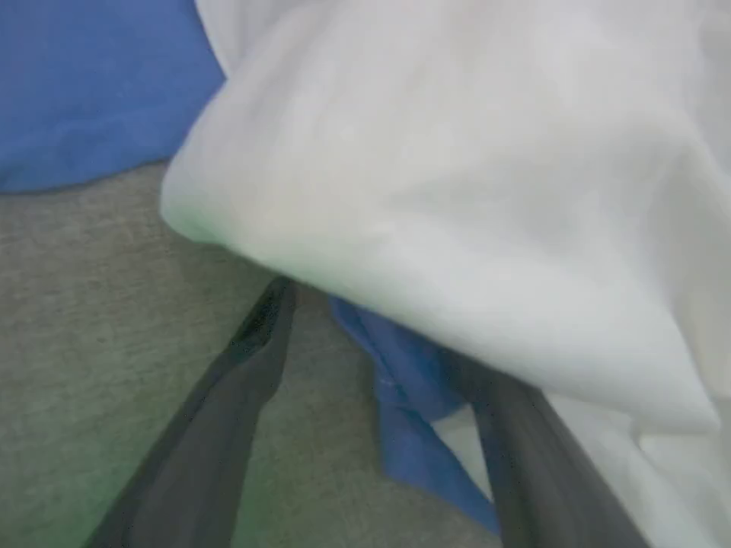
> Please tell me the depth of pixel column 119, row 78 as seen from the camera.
Approx. 9.1 cm.
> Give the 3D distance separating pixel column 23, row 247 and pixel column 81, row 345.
Approx. 2.6 cm.
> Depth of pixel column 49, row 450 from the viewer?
Approx. 7.5 cm.
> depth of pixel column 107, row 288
Approx. 8.3 cm.
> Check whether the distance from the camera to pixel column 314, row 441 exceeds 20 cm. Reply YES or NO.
NO.
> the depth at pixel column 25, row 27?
Approx. 8.5 cm.
